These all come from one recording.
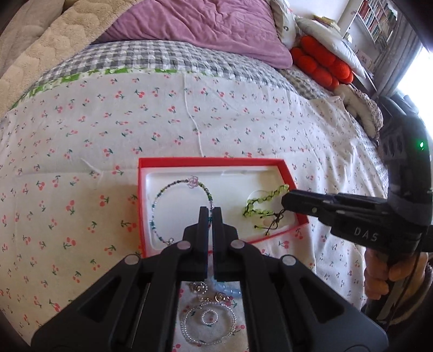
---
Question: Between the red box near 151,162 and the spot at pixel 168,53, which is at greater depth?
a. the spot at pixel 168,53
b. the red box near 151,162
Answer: a. the spot at pixel 168,53

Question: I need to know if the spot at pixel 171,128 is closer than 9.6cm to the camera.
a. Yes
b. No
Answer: b. No

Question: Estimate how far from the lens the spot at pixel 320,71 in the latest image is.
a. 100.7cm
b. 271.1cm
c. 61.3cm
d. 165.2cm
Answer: c. 61.3cm

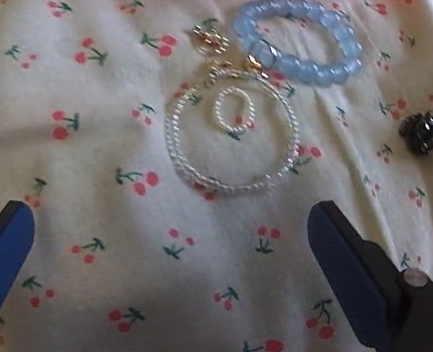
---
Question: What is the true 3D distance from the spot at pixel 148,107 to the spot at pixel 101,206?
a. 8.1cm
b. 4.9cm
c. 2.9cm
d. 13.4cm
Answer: b. 4.9cm

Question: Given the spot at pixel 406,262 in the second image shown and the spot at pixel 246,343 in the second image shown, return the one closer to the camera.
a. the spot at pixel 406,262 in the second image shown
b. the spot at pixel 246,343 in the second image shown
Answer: b. the spot at pixel 246,343 in the second image shown

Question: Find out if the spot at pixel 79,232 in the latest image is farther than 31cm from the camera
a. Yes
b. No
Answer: b. No

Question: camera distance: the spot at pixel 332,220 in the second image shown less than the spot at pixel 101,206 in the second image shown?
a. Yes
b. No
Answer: a. Yes

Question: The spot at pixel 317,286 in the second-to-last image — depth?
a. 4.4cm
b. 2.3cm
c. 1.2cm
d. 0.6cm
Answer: a. 4.4cm

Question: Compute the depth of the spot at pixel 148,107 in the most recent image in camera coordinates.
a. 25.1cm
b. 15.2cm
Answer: b. 15.2cm

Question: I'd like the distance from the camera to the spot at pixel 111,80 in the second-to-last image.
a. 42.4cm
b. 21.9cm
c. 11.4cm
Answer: b. 21.9cm

